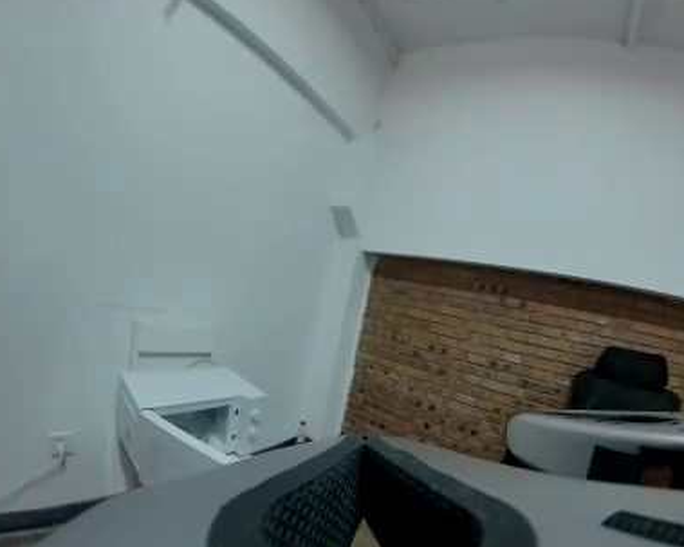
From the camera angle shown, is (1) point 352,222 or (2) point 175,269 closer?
(2) point 175,269

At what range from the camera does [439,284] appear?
5.177ft

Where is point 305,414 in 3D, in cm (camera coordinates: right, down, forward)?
(-24.6, 91.6, 163.3)

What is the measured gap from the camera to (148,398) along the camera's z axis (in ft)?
2.153

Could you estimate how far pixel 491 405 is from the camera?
1.248 m

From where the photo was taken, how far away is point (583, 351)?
3.481ft

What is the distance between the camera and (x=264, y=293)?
1335 mm

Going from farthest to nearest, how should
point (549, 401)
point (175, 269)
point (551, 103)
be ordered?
point (551, 103) > point (549, 401) > point (175, 269)

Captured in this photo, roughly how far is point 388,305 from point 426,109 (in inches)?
53.27

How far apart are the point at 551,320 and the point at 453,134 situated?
1224 millimetres

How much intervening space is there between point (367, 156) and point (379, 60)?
0.831 metres

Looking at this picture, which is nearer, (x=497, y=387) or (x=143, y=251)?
(x=143, y=251)

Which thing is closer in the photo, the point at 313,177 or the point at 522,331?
the point at 522,331

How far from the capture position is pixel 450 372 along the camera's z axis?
1.421 metres

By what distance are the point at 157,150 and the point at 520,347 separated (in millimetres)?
1852

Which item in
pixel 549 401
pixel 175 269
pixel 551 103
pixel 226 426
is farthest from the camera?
pixel 551 103

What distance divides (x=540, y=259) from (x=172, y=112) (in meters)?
1.704

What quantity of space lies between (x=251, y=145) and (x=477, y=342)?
152.1 cm

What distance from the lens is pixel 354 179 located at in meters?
1.625

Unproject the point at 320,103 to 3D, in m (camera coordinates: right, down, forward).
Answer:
(-0.129, -0.955, 1.430)

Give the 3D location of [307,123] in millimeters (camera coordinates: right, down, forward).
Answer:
(-192, -822, 1418)

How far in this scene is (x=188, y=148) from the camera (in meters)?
0.949

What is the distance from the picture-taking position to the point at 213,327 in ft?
3.675
